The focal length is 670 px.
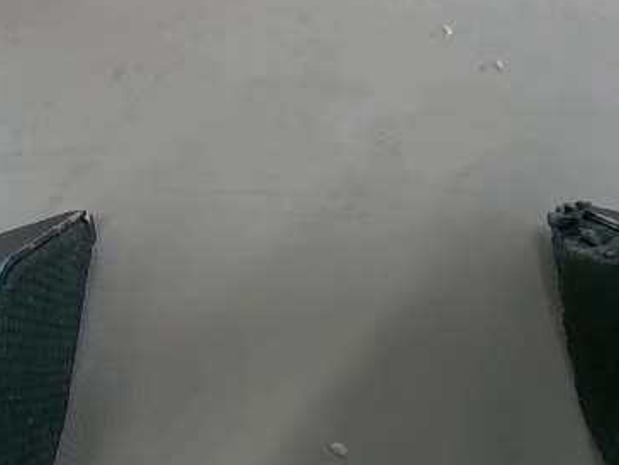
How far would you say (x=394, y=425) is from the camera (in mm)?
90

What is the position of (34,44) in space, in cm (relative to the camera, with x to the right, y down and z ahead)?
(-5.4, -3.7, 12.5)

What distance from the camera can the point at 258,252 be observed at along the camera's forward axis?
103 millimetres

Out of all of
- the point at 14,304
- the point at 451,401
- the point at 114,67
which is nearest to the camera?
the point at 14,304

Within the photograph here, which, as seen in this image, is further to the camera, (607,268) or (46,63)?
(46,63)

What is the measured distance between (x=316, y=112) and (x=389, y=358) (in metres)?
0.045

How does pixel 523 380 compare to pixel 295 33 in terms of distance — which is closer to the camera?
pixel 523 380

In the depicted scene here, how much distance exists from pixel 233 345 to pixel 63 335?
2.3 centimetres

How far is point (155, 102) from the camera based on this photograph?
11.7 centimetres

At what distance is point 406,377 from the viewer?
0.094m

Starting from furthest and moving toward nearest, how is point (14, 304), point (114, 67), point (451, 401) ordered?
point (114, 67), point (451, 401), point (14, 304)

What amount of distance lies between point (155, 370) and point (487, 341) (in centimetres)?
4.7

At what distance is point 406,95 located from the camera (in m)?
0.121

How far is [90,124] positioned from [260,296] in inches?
1.75

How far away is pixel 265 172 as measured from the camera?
0.362 ft

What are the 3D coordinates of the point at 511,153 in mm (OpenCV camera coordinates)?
(34, -13, 115)

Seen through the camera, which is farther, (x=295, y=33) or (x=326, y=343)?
(x=295, y=33)

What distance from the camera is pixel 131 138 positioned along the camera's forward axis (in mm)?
113

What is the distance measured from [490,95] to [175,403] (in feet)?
0.250

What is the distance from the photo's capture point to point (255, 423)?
3.52 inches

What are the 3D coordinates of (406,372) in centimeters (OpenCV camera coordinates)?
(1.3, 1.9, 9.4)

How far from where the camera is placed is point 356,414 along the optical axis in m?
0.091
